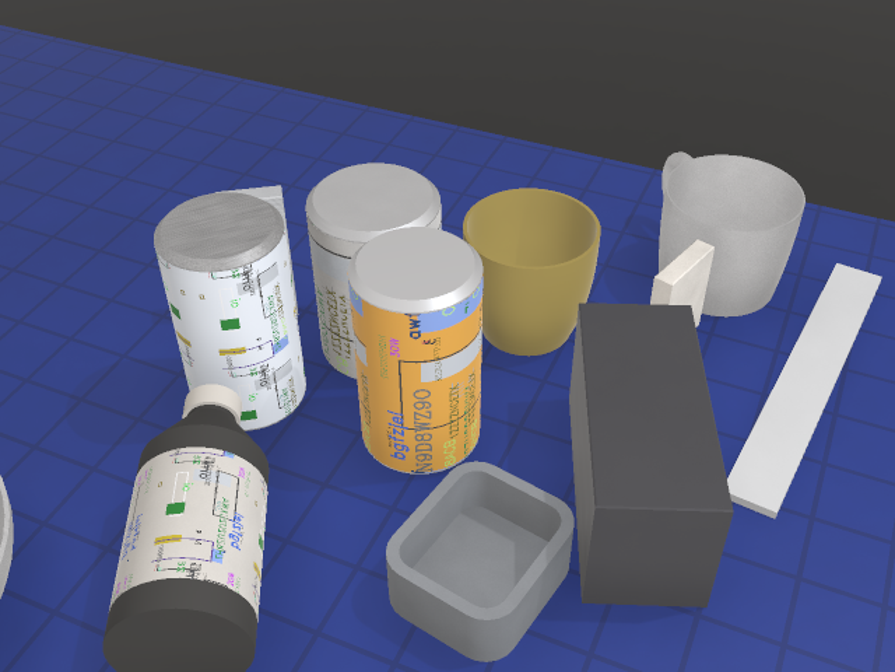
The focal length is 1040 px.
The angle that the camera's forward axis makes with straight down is 48°.
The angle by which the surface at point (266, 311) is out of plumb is 0°.
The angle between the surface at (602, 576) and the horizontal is 90°.
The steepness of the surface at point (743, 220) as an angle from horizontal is 85°.
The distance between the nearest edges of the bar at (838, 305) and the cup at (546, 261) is 11.8 centimetres.
